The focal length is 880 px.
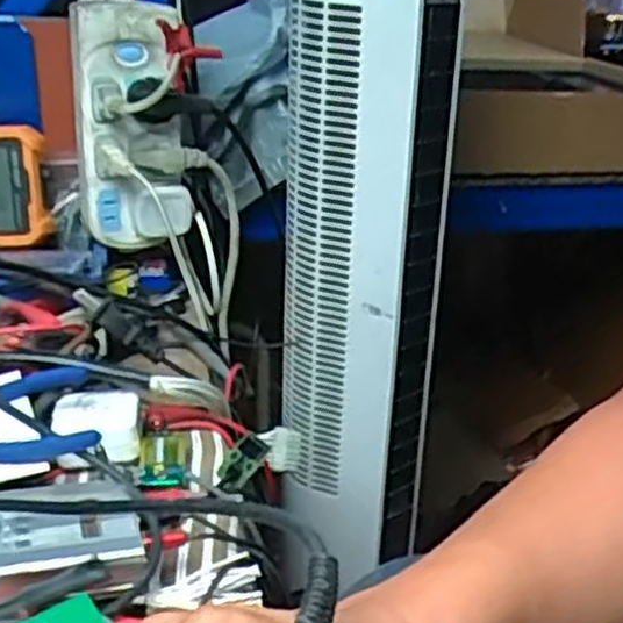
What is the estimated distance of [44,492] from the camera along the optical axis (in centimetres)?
44.5

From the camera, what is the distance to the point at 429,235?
2.361ft

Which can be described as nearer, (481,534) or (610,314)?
(481,534)

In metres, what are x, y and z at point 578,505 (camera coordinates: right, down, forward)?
(0.110, 0.080, 0.356)

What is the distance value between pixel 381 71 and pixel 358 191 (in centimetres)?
10.0

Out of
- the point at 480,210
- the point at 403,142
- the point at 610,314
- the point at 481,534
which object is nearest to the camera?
the point at 481,534

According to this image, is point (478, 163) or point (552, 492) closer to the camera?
point (552, 492)

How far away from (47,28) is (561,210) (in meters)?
0.54

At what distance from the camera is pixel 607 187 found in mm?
913

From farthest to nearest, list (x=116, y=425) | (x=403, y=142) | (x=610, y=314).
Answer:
(x=610, y=314)
(x=403, y=142)
(x=116, y=425)

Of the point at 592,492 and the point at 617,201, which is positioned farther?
the point at 617,201

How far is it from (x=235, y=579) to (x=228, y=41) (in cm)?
55.8

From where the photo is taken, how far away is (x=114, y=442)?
51.4cm

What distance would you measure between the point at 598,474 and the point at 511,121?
51.6cm

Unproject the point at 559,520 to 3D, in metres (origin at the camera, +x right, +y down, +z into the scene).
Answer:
(0.101, 0.085, 0.351)

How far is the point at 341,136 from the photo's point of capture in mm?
715

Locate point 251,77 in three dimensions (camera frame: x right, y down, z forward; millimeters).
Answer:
(-54, -216, 815)

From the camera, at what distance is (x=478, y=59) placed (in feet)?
3.29

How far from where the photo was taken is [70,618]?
31.8 cm

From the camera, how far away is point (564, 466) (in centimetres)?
37.8

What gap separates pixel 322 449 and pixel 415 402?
114mm

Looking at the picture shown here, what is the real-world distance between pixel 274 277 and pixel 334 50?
0.28 m

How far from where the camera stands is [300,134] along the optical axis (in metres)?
0.74
